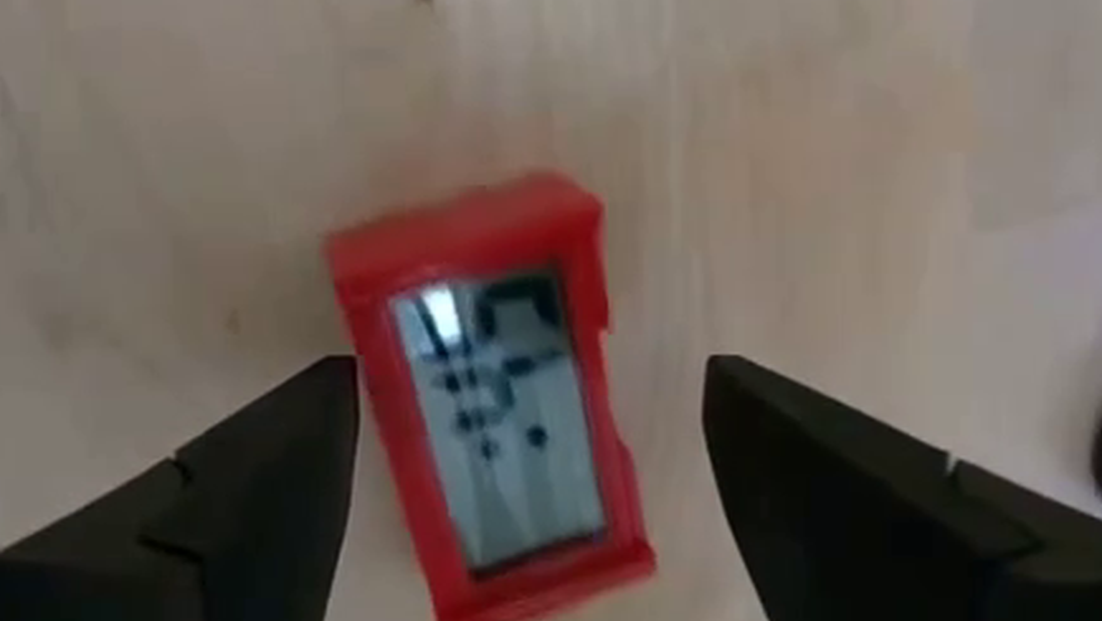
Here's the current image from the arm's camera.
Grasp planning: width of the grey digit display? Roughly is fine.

22 millimeters

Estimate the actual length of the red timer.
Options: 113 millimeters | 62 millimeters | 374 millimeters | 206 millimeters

62 millimeters

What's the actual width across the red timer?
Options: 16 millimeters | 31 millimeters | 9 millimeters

31 millimeters

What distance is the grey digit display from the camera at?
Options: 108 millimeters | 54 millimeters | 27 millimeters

108 millimeters

